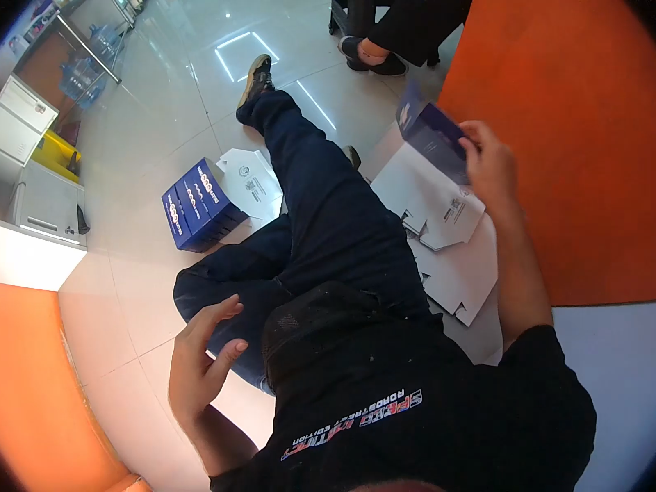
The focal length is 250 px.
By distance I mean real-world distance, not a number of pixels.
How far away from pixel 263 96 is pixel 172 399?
75.2 cm

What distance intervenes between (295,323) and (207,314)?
0.146 metres

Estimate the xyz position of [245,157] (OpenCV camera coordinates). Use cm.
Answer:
(-25.0, -26.9, 69.9)

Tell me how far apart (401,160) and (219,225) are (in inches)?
20.35

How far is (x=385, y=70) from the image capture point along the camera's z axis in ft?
2.393

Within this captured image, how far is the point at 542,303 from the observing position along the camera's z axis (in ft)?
0.808

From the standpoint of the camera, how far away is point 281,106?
608 mm

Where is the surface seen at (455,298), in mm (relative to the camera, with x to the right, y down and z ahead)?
(323, 132, 571)

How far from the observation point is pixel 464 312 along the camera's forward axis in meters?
0.559

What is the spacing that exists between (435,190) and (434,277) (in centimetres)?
23.4

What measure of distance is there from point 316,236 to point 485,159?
30.3cm

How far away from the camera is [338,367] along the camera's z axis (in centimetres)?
29.4

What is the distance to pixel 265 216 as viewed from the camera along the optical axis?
66.4cm

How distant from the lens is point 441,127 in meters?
0.341

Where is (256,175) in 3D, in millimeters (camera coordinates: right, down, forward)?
(-206, -204, 691)

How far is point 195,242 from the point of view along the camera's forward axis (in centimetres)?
56.6

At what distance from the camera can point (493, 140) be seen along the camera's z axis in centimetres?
26.1

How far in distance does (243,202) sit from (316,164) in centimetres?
30.8
